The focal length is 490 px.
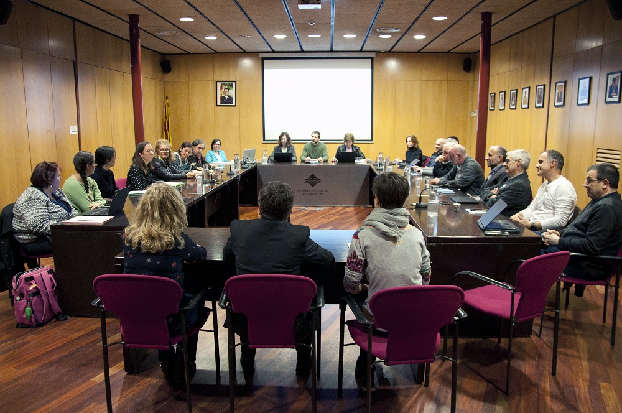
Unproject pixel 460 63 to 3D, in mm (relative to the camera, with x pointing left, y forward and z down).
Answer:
(-3239, 10516, -3091)

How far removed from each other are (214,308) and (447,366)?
1401mm

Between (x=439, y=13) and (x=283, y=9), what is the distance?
2.15 meters

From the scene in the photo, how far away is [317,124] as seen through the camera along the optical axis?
35.9ft

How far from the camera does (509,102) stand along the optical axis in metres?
8.52

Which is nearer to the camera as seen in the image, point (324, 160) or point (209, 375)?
point (209, 375)

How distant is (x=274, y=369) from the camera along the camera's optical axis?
9.23 ft

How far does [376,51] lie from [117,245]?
27.6 feet

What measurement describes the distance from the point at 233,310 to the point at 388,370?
111cm

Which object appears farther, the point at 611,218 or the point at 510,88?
the point at 510,88

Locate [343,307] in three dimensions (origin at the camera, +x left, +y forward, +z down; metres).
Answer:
(-0.16, 2.41, 0.50)

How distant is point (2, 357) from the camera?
2.93 meters

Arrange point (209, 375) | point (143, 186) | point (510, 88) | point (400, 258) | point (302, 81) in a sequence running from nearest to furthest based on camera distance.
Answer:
point (400, 258)
point (209, 375)
point (143, 186)
point (510, 88)
point (302, 81)

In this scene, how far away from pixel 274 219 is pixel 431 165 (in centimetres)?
555

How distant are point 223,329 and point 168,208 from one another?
126 centimetres

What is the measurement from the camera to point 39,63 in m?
6.38

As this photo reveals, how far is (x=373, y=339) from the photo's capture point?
2.25m

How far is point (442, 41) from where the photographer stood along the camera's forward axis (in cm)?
895

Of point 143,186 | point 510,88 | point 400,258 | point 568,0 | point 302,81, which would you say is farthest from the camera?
point 302,81

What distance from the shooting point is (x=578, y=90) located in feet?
20.2

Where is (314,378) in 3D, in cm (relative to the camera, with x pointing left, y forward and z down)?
(-2, 223, 79)

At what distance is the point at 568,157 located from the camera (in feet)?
21.0
